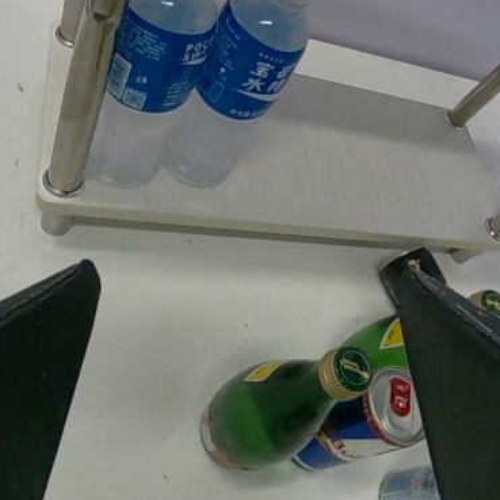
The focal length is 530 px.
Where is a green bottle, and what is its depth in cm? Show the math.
Pixel: (271, 408)
Edge pixels: (253, 366), (314, 435)
Size in pixels = sqrt((314 - 253)**2 + (435 - 366)**2) = 92 px
True size ~ 6.0 cm
Distance from the camera = focal length * true size / size in pixels = 530 * 6.0 / 92 = 34.6 cm
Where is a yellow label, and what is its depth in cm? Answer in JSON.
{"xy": [267, 367], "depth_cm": 35.6}
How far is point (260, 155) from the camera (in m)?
0.508
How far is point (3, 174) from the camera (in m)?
0.459
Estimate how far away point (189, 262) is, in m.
0.492
